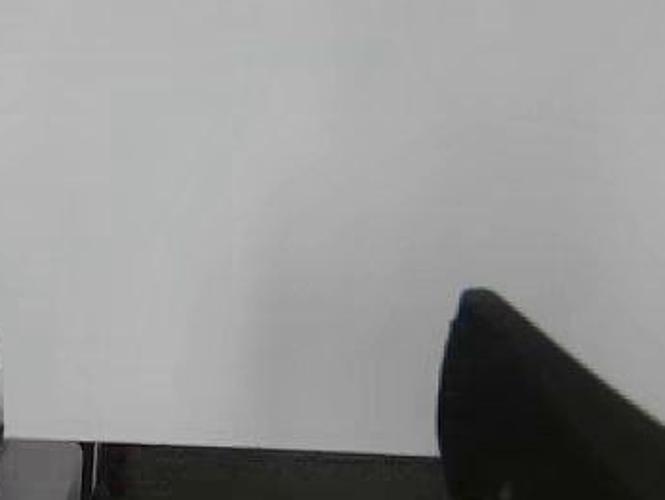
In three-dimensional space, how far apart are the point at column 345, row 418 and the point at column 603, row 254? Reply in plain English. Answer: Taking depth into account, the point at column 345, row 418 and the point at column 603, row 254 are 0.102 m apart.
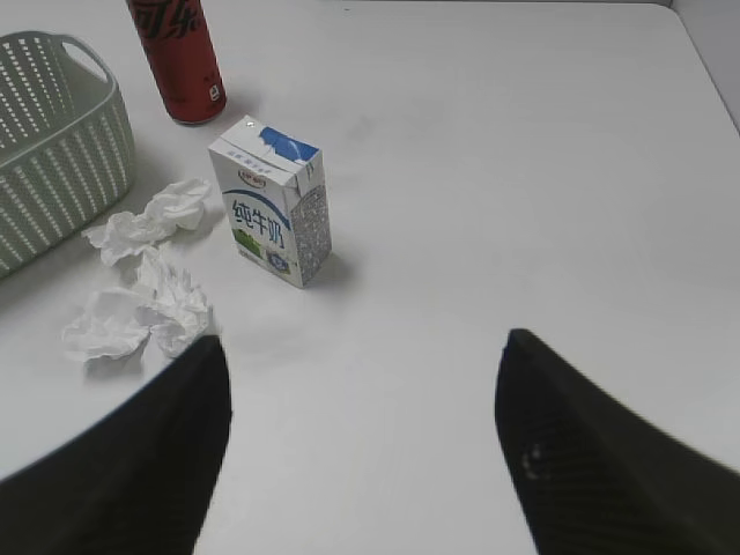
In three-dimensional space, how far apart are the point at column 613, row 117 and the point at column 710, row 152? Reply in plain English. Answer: Taking depth into account, the point at column 613, row 117 and the point at column 710, row 152 are 0.086 m apart.
